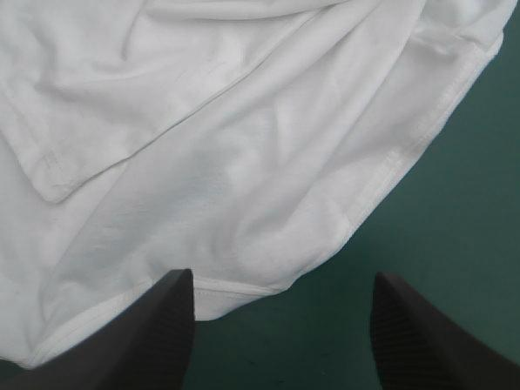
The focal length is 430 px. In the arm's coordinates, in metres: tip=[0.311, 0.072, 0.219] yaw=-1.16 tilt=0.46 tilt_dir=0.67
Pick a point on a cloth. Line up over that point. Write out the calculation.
Cloth: pixel (221, 138)
Going straight down, the gripper lands at: (305, 262)
Offset right in the image ≈ -0.053 m
Offset up in the image ≈ 0.073 m
Image right, in the arm's axes = (cos(yaw), sin(yaw)) = (cos(-1.16), sin(-1.16)) = (0.399, -0.917)
Image up, in the arm's axes = (-sin(yaw), cos(yaw)) = (0.917, 0.399)
Move = offset right × image right + offset up × image up = -0.053 × (0.399, -0.917) + 0.073 × (0.917, 0.399) = (0.046, 0.078) m
New position = tip + move = (0.311, 0.072) + (0.046, 0.078) = (0.357, 0.150) m
Length of the move = √(0.046² + 0.078²) = 0.091 m
Lined up to begin with (within 0.02 m)? 0.091 ≥ 0.02, so no
